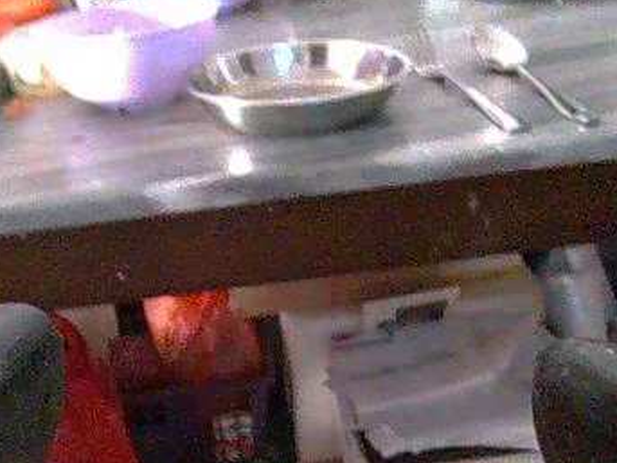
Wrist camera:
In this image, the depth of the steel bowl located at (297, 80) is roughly 56 centimetres.
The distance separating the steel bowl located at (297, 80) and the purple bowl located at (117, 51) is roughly 14 centimetres.
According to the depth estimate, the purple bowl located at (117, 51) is 50 centimetres from the camera.
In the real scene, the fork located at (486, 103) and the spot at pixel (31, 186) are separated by 30 centimetres, point to point.
